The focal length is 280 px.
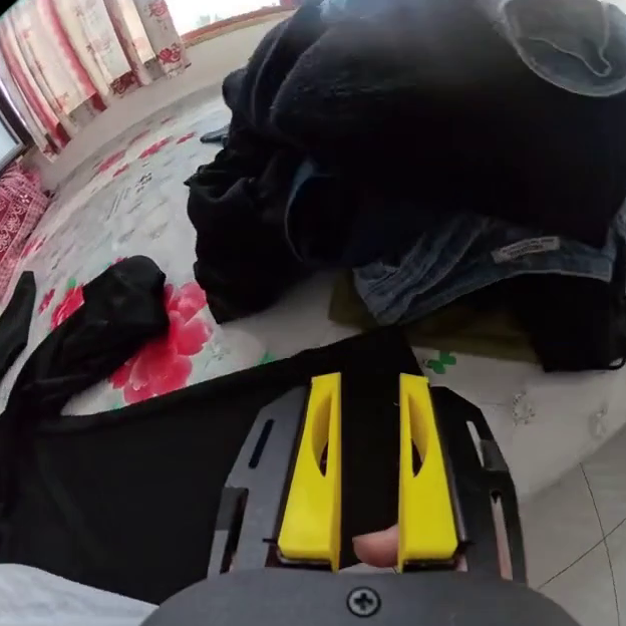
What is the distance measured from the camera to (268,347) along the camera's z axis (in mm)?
402

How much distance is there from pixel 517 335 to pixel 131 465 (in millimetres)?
583

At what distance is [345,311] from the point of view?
1.295 ft

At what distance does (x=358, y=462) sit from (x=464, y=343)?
0.208m

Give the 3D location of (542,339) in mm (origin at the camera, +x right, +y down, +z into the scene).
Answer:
(304, 19, 298)

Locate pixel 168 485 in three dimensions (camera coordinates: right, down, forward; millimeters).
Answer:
(-205, 213, 306)

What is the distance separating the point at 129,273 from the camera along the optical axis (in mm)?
496

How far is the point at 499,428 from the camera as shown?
27.3 cm

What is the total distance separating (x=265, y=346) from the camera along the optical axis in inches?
15.92

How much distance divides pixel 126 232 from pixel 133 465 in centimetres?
67.2

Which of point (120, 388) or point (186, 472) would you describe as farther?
point (120, 388)

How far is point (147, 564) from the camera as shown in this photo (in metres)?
0.248

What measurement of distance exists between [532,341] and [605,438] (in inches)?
7.76

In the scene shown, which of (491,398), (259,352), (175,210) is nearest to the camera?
(491,398)

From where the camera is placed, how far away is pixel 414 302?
350mm

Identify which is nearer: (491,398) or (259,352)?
(491,398)

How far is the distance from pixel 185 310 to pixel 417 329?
0.392m

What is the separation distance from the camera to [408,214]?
0.249 meters

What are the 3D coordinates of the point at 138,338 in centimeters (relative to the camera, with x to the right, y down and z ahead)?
(-30.9, 2.9, 45.6)

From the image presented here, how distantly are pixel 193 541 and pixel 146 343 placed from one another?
1.121 ft

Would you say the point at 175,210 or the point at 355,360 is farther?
the point at 175,210

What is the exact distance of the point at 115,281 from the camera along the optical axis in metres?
0.458

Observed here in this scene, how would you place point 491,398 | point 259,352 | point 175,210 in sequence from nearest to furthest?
point 491,398, point 259,352, point 175,210
